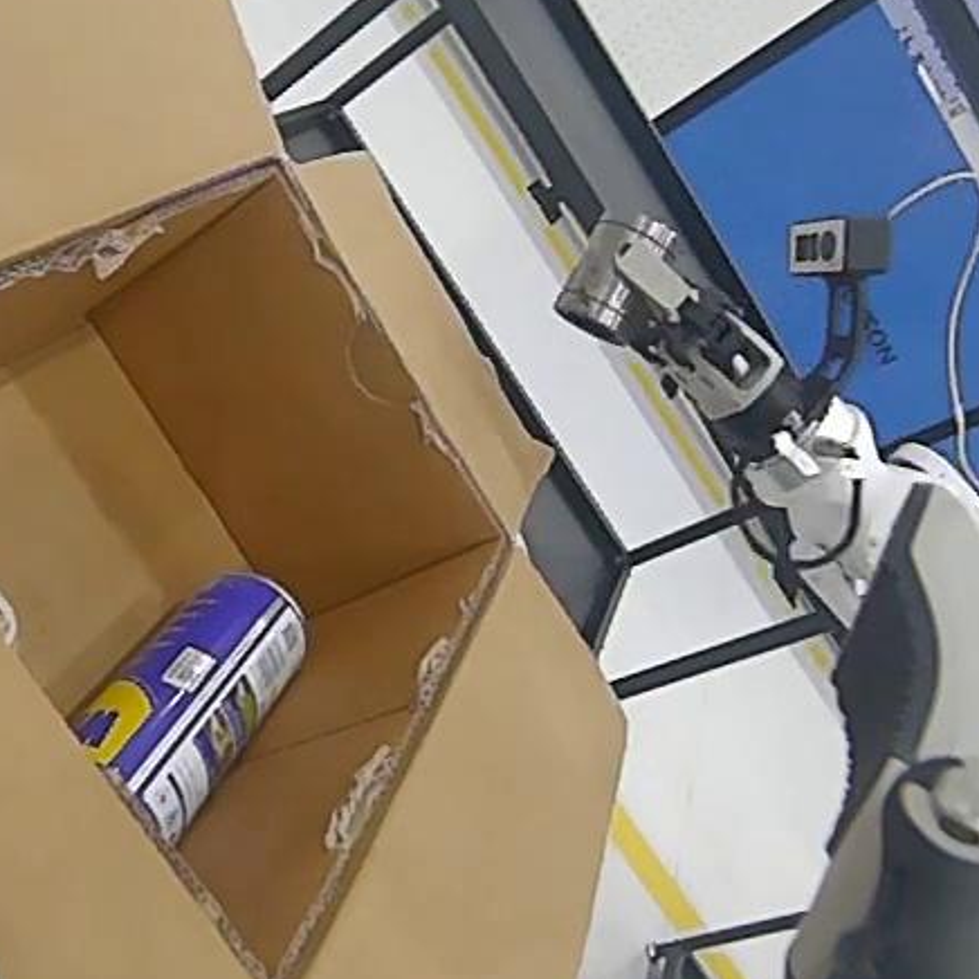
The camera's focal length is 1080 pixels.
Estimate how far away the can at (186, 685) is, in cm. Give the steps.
Real size ~ 6.3 cm
Edge pixels: (140, 647), (249, 737)
Size in the image = sqrt((249 - 140)**2 + (737 - 647)**2) = 141 px
Distance = focal length * real size / size in the image = 1080 * 6.3 / 141 = 48.3 cm
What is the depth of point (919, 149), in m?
2.817
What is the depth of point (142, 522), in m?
0.573
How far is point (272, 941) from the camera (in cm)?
33.8
